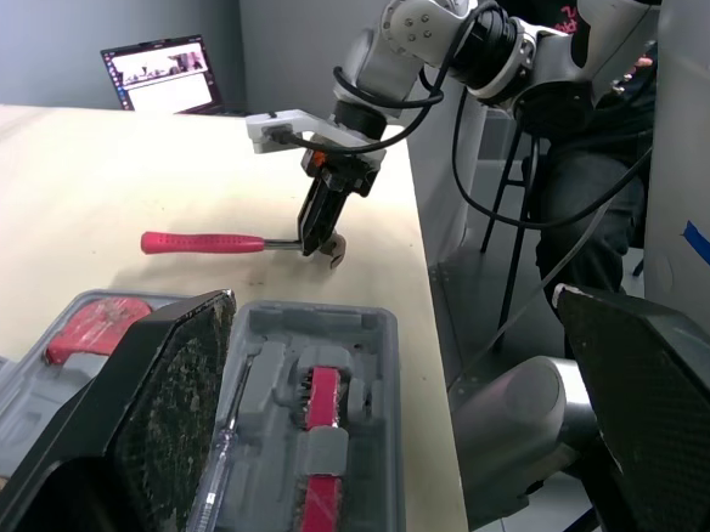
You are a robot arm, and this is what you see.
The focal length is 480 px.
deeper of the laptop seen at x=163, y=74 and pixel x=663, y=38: laptop seen at x=163, y=74
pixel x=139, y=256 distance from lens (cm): 42
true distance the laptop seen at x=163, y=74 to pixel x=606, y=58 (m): 1.03
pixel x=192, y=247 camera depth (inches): 16
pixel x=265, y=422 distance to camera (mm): 281
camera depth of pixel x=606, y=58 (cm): 32
